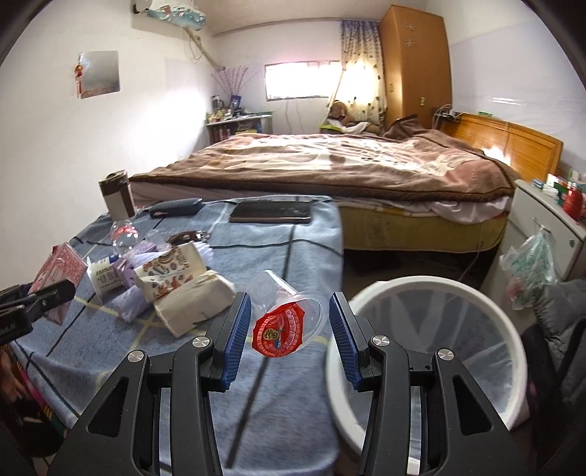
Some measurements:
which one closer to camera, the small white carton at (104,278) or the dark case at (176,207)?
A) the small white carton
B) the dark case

A) the small white carton

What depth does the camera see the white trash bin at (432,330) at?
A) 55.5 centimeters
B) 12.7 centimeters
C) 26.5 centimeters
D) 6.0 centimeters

C) 26.5 centimeters

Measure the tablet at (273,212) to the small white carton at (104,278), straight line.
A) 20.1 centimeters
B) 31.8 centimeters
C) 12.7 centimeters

B) 31.8 centimeters

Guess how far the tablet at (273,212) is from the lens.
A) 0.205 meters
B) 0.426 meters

B) 0.426 meters

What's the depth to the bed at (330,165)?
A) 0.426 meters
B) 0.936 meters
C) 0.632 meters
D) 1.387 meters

B) 0.936 meters

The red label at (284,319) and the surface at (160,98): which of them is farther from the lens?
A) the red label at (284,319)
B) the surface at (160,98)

B) the surface at (160,98)

